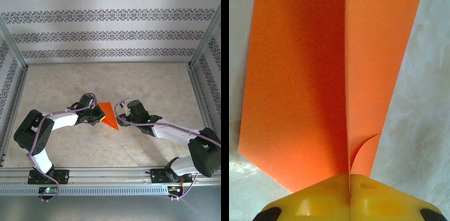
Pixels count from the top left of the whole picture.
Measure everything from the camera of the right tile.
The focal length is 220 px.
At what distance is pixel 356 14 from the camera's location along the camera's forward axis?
4.06 inches

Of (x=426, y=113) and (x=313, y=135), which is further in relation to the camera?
(x=426, y=113)

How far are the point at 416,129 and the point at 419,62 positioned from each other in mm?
64

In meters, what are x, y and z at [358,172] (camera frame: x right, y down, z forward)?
(0.013, 0.042, 0.152)

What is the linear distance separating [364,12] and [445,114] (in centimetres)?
16.6

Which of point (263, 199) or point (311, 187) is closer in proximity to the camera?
point (311, 187)

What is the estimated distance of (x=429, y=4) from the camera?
139 millimetres

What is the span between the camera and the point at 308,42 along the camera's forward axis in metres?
0.093

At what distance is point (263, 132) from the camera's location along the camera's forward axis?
97 millimetres

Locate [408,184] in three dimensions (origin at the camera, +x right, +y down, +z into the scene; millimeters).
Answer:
(73, 79, 233)

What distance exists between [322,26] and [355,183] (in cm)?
6.6

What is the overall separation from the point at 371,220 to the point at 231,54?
7.0cm

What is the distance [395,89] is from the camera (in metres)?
0.151

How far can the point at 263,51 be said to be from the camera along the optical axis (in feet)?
0.275

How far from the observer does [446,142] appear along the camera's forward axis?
0.264 metres

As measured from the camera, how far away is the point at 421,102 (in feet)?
0.602
